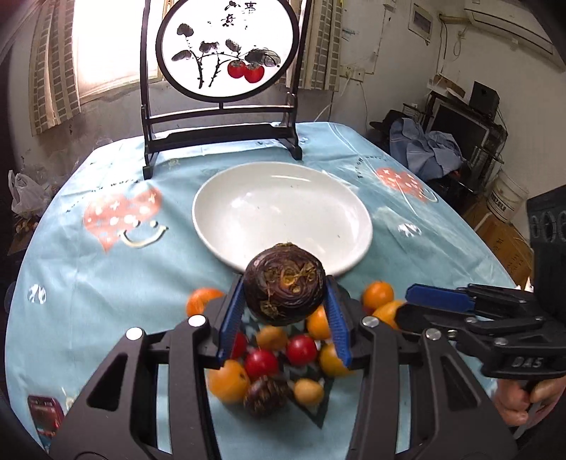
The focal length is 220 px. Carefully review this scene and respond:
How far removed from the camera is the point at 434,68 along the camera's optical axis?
3.426 feet

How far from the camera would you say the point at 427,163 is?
2.903 feet

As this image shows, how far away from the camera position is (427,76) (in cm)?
107.9

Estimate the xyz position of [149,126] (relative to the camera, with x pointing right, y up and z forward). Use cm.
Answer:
(-29.0, 21.2, 37.1)

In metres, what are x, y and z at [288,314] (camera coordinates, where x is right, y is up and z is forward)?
(0.003, -0.044, 0.101)

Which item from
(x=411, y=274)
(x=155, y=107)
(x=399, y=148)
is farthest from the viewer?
(x=399, y=148)

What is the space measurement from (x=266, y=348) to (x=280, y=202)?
0.760 ft

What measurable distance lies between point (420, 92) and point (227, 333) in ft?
5.96

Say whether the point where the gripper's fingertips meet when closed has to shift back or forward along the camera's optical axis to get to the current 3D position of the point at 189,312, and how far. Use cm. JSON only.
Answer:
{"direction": "forward", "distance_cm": 5.1}

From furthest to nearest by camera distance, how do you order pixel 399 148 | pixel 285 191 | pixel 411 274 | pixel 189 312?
1. pixel 399 148
2. pixel 285 191
3. pixel 411 274
4. pixel 189 312

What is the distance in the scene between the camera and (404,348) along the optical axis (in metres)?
0.06

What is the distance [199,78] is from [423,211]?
55.1cm

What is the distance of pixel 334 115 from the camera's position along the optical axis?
114.8cm

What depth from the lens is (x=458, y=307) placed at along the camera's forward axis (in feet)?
0.38

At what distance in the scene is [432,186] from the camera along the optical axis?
34.83 inches

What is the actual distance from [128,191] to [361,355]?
1.385ft

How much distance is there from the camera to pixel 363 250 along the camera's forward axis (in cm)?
25.5

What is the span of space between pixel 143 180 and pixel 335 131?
59.0 cm

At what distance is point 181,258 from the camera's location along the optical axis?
0.25m

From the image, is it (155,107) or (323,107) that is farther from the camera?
(323,107)

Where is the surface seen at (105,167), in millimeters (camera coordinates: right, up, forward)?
(-439, 142, 392)

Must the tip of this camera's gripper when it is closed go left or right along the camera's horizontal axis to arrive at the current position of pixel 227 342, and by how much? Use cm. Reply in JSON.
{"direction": "left", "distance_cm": 2.1}

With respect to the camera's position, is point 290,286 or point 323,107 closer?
point 290,286

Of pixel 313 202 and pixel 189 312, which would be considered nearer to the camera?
pixel 189 312

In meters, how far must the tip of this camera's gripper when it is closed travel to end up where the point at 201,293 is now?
0.10

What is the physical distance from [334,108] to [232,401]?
1330 mm

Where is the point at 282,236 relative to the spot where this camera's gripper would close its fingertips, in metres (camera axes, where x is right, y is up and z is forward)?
(-0.001, 0.018, 0.167)
